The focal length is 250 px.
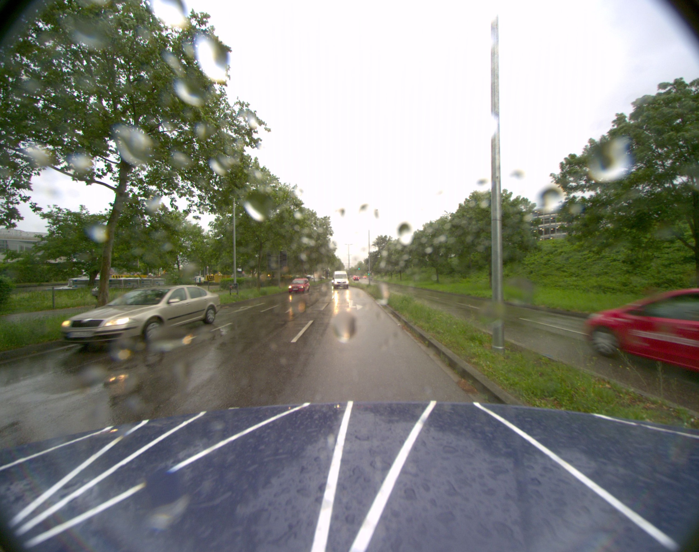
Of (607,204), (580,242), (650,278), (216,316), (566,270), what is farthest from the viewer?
(566,270)

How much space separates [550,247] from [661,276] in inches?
615

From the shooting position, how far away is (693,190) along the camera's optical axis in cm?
870

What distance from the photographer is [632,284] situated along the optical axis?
1498cm

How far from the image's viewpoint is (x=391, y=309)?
10.6 m

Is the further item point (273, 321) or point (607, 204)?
point (607, 204)

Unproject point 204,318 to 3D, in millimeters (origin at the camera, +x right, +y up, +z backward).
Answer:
(-5069, -1376, -8497)

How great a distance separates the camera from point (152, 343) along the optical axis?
20.5ft

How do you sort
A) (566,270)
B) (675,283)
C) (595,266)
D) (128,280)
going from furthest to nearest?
1. (128,280)
2. (566,270)
3. (595,266)
4. (675,283)

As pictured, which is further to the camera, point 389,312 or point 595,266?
point 595,266

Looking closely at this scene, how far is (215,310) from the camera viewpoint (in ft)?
30.1

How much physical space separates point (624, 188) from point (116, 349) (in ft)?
56.1

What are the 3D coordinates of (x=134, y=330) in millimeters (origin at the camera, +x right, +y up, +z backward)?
(-5143, -1237, -5830)

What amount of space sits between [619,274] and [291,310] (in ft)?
74.8

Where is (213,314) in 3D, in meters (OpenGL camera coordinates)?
(-5.07, -1.31, -9.06)

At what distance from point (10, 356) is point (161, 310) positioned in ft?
9.22

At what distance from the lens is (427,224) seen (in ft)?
125

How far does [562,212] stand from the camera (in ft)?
39.7

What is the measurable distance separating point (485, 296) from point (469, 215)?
9.82 m

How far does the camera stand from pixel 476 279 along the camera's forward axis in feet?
108

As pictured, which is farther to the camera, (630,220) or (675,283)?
(675,283)

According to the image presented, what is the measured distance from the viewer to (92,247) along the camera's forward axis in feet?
75.3

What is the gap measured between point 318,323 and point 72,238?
27683mm
